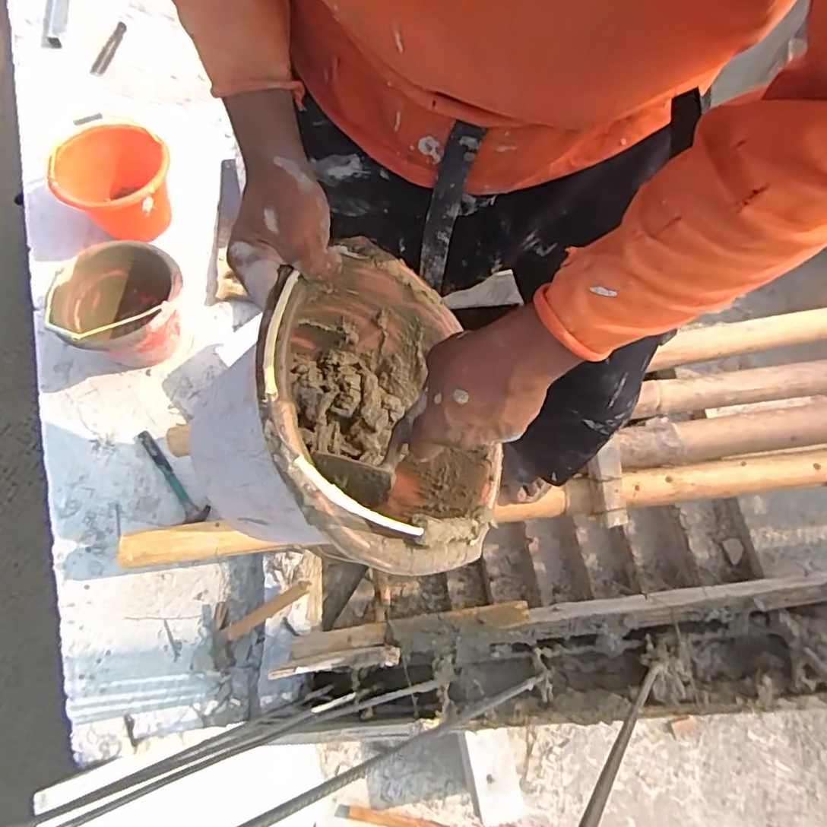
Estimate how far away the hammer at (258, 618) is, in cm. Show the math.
Opposite edges: (217, 642), (310, 585)
Actual size across the view ≈ 22.1 cm
Size in the image = √((310 - 217)² + (642 - 585)²) = 109 px
Focal length ≈ 540 px
Depth = focal length · actual size / size in the image = 540 · 22.1 / 109 = 109.5 cm
